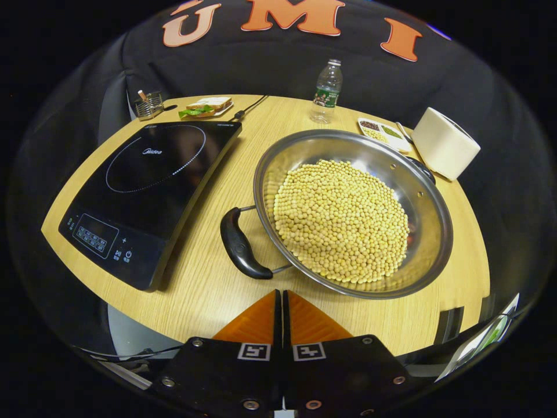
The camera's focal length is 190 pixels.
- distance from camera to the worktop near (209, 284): 7.4 inches.
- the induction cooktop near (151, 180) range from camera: 8.5 inches.
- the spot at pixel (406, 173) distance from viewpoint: 9.8 inches.
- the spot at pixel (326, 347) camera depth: 2.4 inches.
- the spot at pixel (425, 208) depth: 8.6 inches.
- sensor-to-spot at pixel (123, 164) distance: 9.2 inches.
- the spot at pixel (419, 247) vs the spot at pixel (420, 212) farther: The spot at pixel (420, 212).
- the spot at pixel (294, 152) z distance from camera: 10.6 inches.
